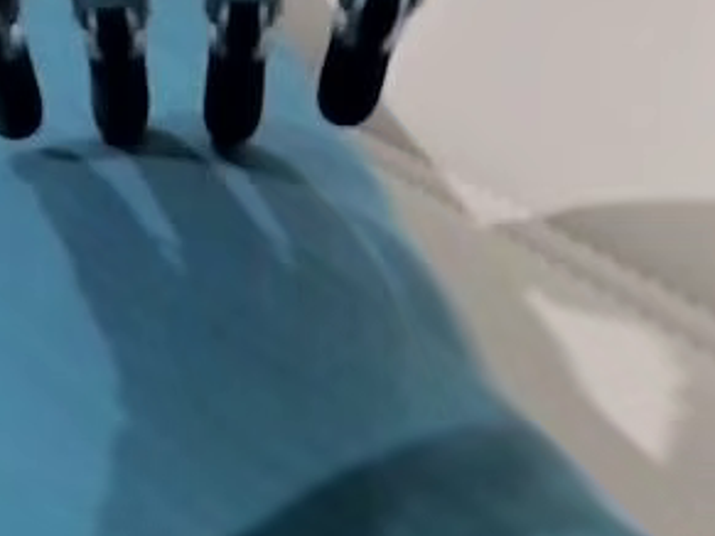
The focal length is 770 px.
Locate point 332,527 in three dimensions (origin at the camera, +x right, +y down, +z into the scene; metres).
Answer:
(-0.005, 0.047, 0.143)

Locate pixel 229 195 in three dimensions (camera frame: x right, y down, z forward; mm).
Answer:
(-30, -17, 179)

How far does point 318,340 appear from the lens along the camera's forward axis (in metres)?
0.167

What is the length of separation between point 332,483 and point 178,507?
30 mm

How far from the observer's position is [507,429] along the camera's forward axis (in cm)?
17.2

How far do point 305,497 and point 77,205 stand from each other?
8.3 cm

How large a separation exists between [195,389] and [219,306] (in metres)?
0.020

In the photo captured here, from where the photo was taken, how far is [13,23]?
0.121 meters

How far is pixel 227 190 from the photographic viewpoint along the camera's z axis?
17.9 centimetres

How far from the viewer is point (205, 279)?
168 millimetres

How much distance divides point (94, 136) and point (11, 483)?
0.084 meters

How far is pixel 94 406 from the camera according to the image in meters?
0.149

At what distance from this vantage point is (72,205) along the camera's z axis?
170 mm

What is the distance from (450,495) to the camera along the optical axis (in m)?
0.155

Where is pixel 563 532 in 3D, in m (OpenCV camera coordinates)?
(0.037, 0.049, 0.157)

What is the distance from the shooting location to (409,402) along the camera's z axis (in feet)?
0.546
